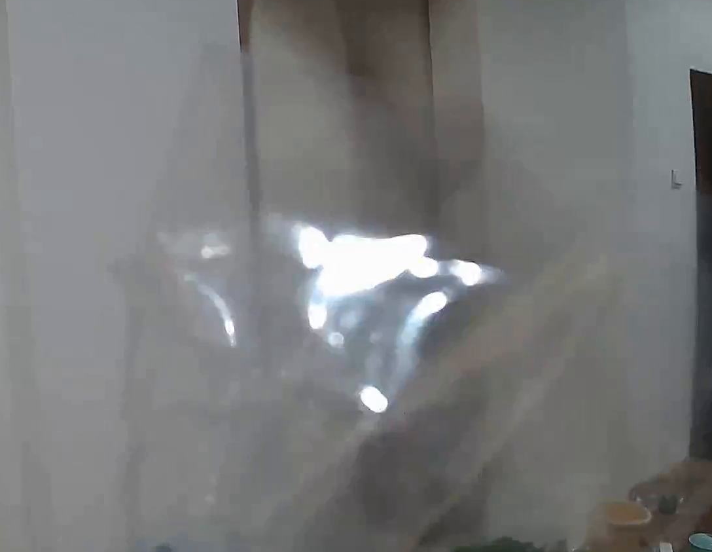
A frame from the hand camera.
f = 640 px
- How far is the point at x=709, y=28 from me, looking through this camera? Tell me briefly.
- The point at x=709, y=28 sits 355.2cm from the camera.
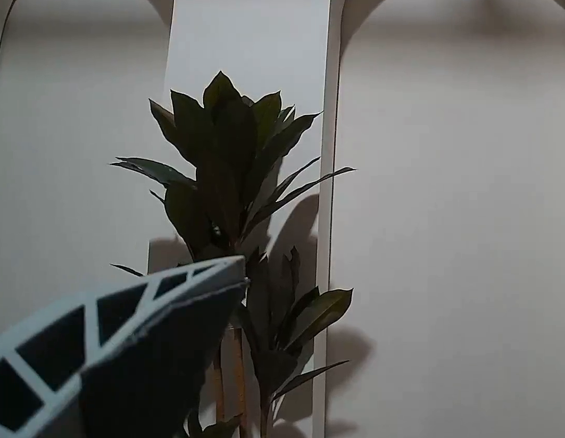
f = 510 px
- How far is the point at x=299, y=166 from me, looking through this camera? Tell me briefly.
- The point at x=299, y=166 sits 147.2cm from the camera.
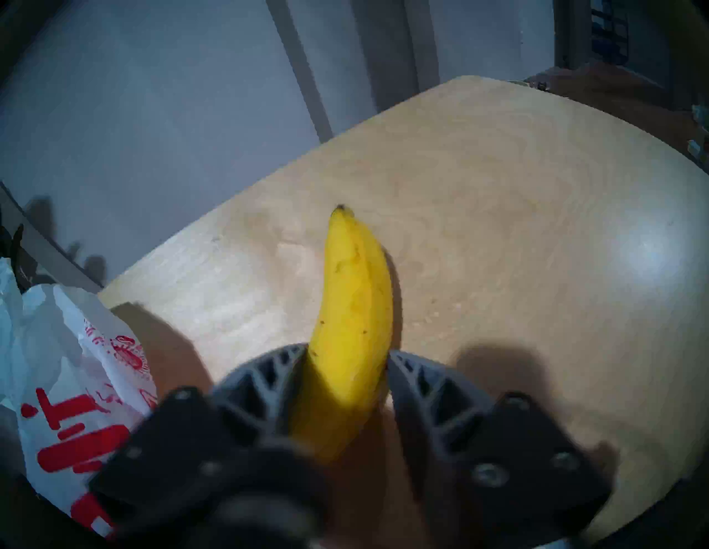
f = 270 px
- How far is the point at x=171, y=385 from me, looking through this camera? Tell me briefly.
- The point at x=171, y=385 sits 15.3cm from the camera.
